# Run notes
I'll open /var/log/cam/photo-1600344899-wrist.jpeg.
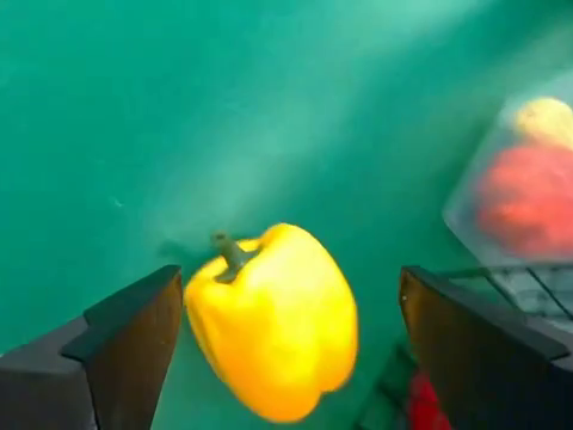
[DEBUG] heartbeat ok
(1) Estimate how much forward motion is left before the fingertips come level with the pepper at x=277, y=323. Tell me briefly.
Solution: That'd be 0.032 meters.
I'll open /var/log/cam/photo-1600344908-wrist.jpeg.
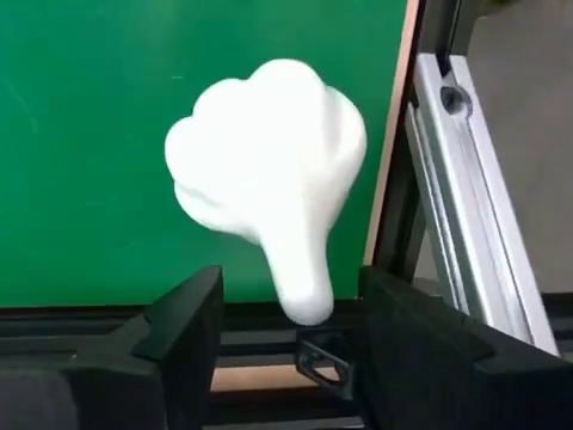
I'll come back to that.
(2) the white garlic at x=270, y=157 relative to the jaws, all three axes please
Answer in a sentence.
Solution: Travel 0.007 meters to the left, 0.034 meters up and 0.014 meters forward.
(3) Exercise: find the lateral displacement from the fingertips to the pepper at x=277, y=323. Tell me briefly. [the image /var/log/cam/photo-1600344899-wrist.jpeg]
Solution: That's 0.004 meters to the left.
